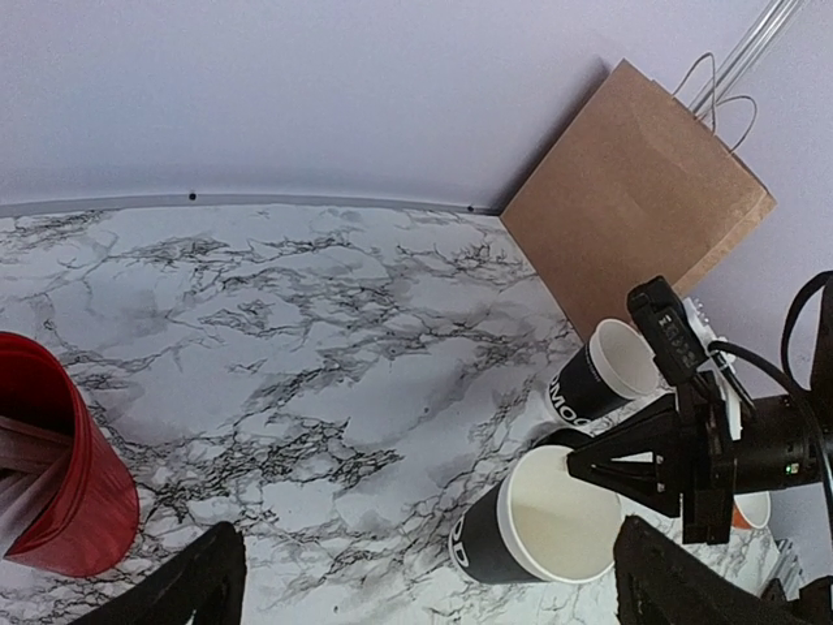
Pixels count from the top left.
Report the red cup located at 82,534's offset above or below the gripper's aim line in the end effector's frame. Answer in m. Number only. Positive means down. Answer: 0.073
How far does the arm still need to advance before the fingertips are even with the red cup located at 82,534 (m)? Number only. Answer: 0.033
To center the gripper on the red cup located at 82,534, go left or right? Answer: left
